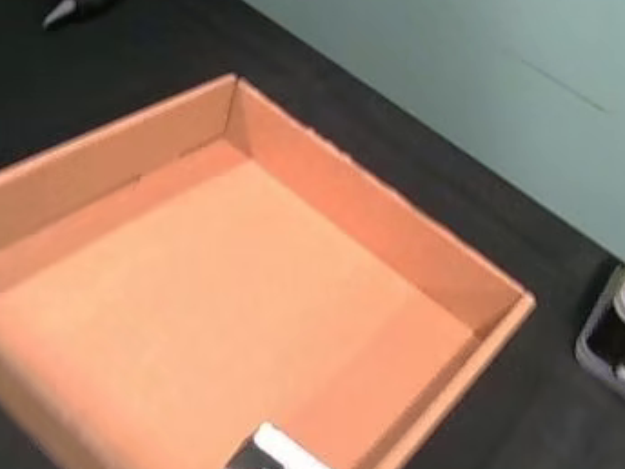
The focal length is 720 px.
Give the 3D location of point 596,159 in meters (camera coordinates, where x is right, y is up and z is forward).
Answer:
(0.279, 0.073, 0.714)

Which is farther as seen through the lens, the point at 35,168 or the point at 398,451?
the point at 35,168

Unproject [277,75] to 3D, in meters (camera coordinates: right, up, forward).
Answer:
(-0.024, 0.106, 0.483)

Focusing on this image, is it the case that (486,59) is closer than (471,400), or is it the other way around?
(471,400)

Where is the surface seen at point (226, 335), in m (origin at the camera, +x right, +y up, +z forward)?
(-0.039, -0.046, 0.321)

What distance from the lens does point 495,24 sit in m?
0.718

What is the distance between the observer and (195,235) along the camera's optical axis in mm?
359

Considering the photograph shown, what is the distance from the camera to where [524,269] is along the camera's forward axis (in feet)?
1.372

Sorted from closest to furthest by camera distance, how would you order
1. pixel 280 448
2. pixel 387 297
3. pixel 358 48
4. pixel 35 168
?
pixel 280 448 < pixel 35 168 < pixel 387 297 < pixel 358 48

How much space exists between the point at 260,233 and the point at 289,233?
1.6cm

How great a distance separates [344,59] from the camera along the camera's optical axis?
33.52 inches

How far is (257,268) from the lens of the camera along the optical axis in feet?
1.166

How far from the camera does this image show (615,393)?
36.9cm

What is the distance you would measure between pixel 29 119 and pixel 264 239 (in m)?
0.145

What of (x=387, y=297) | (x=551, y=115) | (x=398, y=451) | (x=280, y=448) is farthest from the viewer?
(x=551, y=115)

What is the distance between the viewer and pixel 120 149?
0.350 meters

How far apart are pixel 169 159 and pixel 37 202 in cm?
8.6

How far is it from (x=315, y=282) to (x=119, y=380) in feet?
0.372

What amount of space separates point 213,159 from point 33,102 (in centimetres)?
10.5

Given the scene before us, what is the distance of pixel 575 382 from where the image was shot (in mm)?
367

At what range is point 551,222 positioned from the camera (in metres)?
0.457

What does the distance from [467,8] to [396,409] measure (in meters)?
0.522

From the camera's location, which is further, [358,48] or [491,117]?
[358,48]
